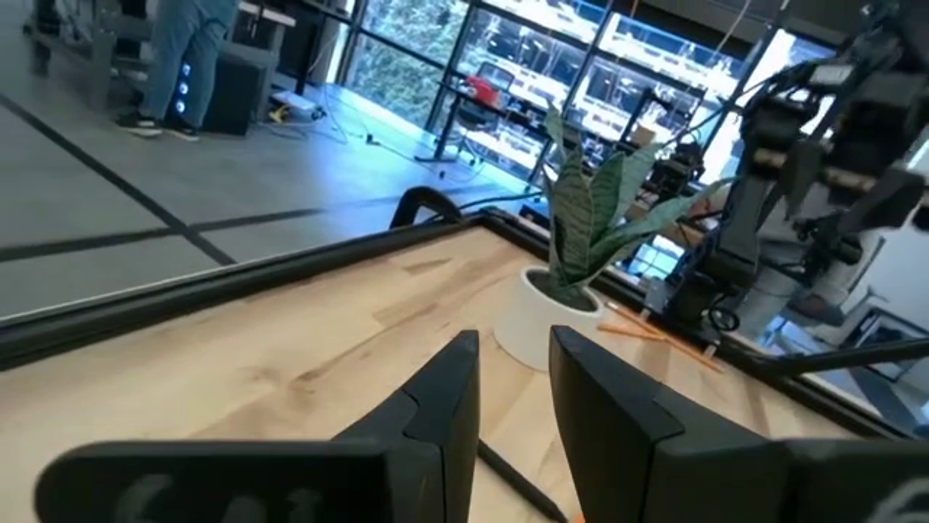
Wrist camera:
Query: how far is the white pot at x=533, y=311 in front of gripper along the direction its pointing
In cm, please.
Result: 32.7
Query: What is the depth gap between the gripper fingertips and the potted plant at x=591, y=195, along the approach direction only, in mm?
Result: 334
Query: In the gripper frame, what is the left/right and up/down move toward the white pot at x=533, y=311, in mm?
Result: right by 52, down by 145
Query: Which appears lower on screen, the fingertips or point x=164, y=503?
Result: Point x=164, y=503
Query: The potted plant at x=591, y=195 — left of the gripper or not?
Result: No
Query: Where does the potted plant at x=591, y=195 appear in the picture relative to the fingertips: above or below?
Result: Above
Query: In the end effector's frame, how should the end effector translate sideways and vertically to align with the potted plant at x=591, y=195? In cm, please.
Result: right by 10.1, down by 3.1
